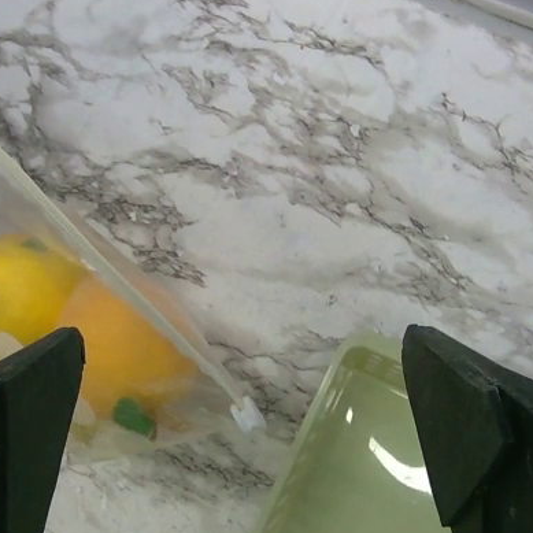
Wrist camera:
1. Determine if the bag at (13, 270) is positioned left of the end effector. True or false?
True
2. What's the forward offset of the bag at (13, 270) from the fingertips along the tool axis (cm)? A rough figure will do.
Approximately 11 centimetres
